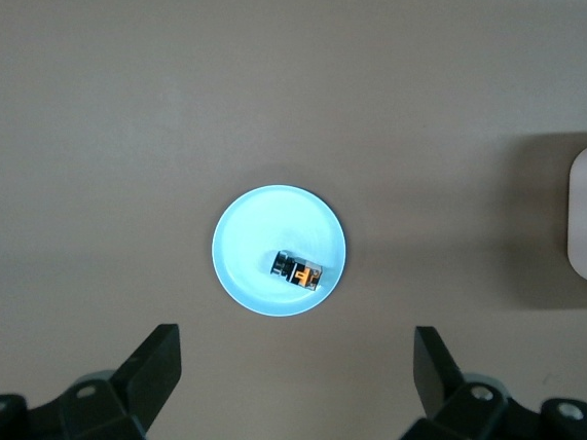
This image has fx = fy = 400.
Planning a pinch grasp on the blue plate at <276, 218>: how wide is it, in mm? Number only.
187
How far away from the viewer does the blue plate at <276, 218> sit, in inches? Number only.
22.3
